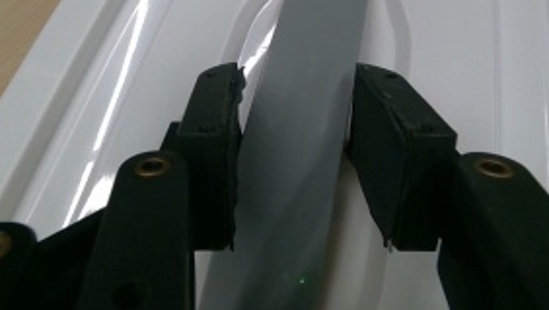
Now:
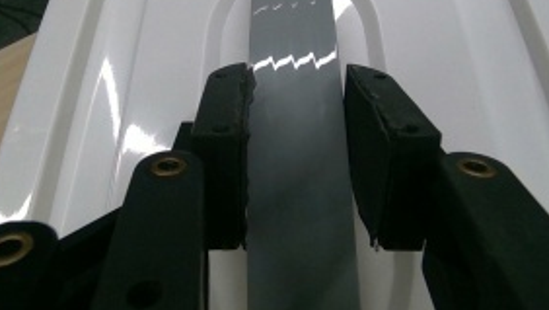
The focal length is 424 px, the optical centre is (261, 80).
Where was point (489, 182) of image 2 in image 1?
on the gripper
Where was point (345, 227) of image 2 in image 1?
moved
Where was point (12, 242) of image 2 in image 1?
on the gripper
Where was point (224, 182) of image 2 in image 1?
on the gripper
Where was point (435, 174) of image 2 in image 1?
on the gripper
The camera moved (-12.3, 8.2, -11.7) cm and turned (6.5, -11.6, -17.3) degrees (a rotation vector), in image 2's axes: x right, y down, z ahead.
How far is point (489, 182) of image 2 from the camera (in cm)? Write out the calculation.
Match in image 1: it moves with the camera, so can't triangulate
Depth ≈ 6.7 cm
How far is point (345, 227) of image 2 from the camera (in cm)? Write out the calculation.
Match in image 1: it moved, so can't triangulate
Depth ≈ 9.0 cm
